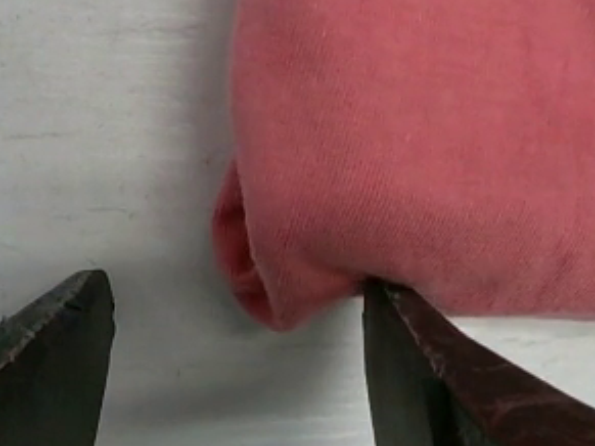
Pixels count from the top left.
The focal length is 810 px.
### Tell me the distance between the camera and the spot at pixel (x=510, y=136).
Looks like 0.138 m.

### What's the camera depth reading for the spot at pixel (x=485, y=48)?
The spot at pixel (x=485, y=48) sits about 0.136 m away.

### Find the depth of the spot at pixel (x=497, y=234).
Approximately 0.137 m.

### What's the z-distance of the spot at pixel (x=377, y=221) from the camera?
It's roughly 0.132 m from the lens.

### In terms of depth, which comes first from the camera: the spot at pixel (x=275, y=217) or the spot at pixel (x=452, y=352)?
The spot at pixel (x=452, y=352), it seems.

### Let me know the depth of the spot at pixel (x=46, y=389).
0.107 m or so.

